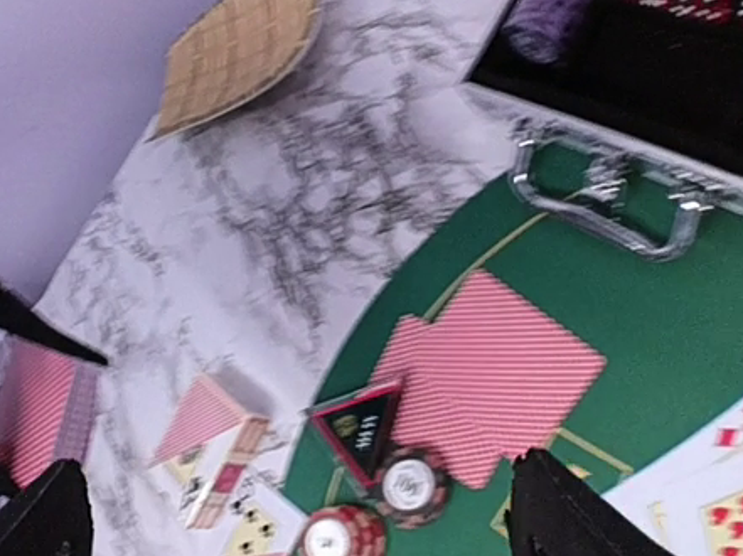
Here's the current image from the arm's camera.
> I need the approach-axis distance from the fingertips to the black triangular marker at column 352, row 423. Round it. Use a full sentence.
Looking down the gripper's axis, the fingertips are behind the black triangular marker at column 352, row 423 by 0.16 metres.
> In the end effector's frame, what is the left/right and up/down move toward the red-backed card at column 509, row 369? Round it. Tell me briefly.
The gripper should go 0.10 metres right and 0.10 metres down.
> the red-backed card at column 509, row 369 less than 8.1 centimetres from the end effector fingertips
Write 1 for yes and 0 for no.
0
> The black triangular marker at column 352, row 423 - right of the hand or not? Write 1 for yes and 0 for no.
1
